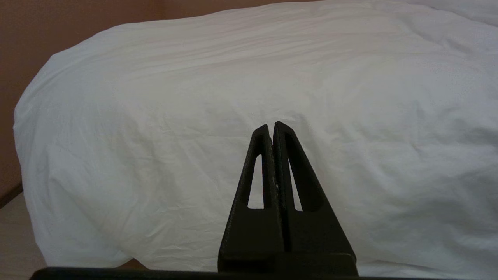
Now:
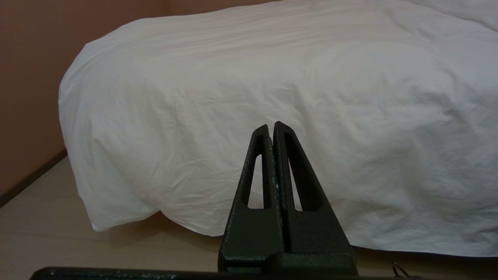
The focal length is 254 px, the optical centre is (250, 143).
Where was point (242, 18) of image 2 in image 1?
[238, 23]
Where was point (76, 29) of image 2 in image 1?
[57, 34]
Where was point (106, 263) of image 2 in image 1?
out of view
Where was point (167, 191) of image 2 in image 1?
[143, 241]
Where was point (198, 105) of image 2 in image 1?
[180, 138]
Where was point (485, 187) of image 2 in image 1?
out of view
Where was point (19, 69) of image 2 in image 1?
out of view
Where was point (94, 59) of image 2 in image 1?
[58, 75]
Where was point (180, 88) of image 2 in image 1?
[158, 115]
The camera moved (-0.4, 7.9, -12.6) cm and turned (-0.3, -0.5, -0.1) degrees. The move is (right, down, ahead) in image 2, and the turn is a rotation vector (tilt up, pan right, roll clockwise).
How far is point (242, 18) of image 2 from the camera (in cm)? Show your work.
In image 1: (238, 23)
Lens distortion: small
With the camera's turn undone = (238, 23) rotated by (0.3, 0.5, 0.1) degrees = (240, 21)
Disparity in y = 21 - 18 = 3 px, too small to triangulate
Estimated depth: about 118.3 cm
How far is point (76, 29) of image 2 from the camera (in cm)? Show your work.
In image 1: (57, 34)
Lens distortion: small
With the camera's turn undone = (57, 34) rotated by (0.3, 0.5, 0.1) degrees = (60, 33)
Disparity in x = 60 - 76 = -16 px
Pixels from centre = 60 - 250 = -190 px
Depth = (focal length * move right - pixels from centre * move ahead) / disparity = (254 * (-0.4) - (-190) * (-12.6)) / (-16) = (-101.6 - 2394) / (-16) = -2495.6 / (-16) = 156.0 cm
